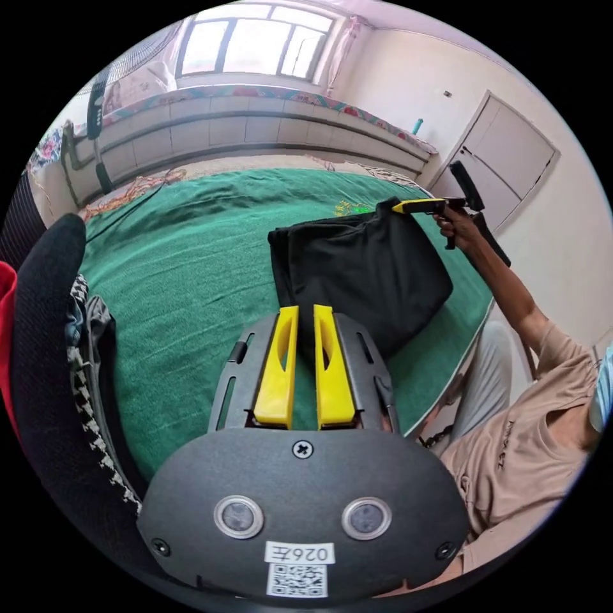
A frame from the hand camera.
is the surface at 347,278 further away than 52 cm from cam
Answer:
no
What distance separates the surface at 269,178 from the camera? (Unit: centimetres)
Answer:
53.1 cm
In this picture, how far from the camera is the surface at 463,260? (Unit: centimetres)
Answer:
68.6 cm
